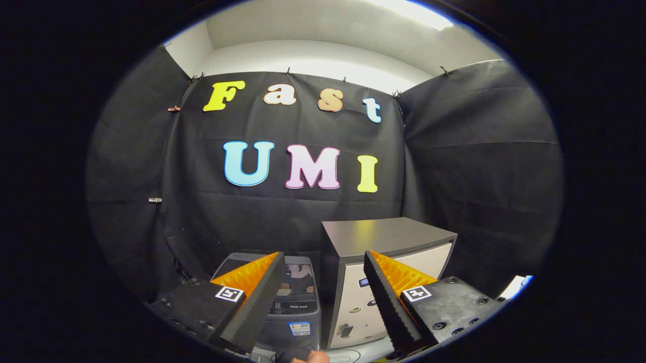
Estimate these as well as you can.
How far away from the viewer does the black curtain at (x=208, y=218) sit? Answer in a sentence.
The distance from the camera to the black curtain at (x=208, y=218) is 79.9 cm.
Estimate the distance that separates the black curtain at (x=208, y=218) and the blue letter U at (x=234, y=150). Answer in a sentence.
Measured point to point, the black curtain at (x=208, y=218) and the blue letter U at (x=234, y=150) are 50.5 cm apart.
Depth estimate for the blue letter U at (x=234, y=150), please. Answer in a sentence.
The blue letter U at (x=234, y=150) has a depth from the camera of 87.3 cm.
